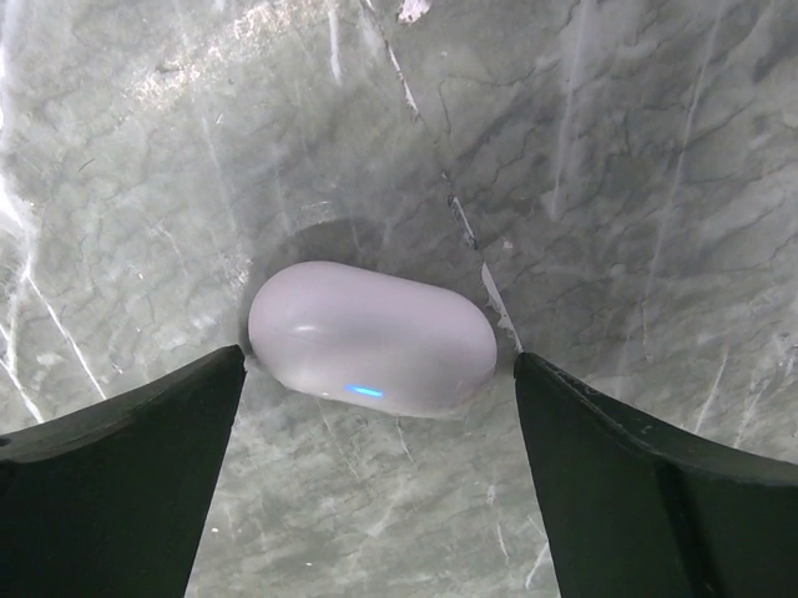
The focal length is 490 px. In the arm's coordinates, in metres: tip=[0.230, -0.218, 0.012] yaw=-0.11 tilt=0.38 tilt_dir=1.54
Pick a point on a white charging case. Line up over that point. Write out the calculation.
White charging case: at (394, 345)
Where the gripper would land: (378, 360)
Offset right in the image ≈ 0.005 m
Offset up in the image ≈ 0.017 m
Image right, in the arm's axes = (cos(yaw), sin(yaw)) = (cos(-0.11), sin(-0.11)) = (0.994, -0.110)
Image up, in the arm's axes = (-sin(yaw), cos(yaw)) = (0.110, 0.994)
Move = offset right * image right + offset up * image up = 0.005 * (0.994, -0.110) + 0.017 * (0.110, 0.994) = (0.007, 0.016) m
Goal = tip + move = (0.230, -0.218) + (0.007, 0.016) = (0.237, -0.202) m
Length of the move = sqrt(0.007^2 + 0.016^2) = 0.017 m
Lined up to begin with (within 0.02 m)? 0.017 < 0.02, so yes
